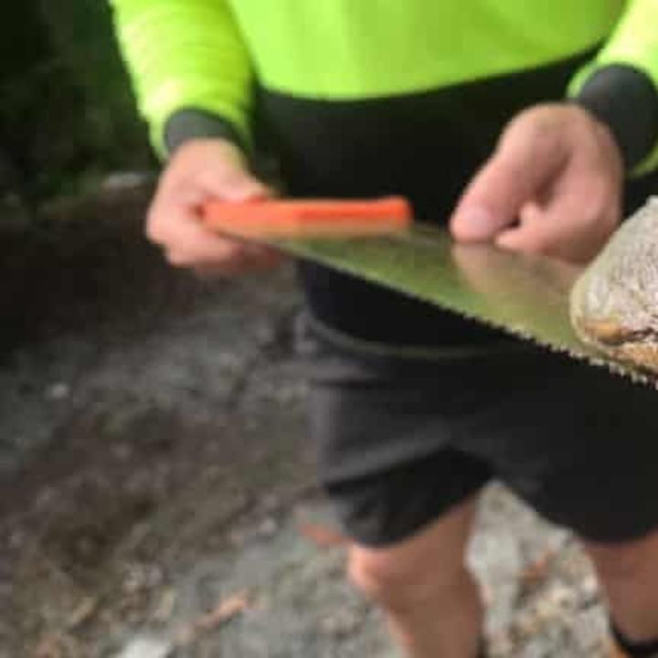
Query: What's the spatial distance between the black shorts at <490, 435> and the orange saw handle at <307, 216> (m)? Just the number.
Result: 0.39
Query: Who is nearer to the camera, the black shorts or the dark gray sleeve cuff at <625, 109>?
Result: dark gray sleeve cuff
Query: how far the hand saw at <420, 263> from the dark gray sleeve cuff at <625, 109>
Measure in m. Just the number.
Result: 0.23
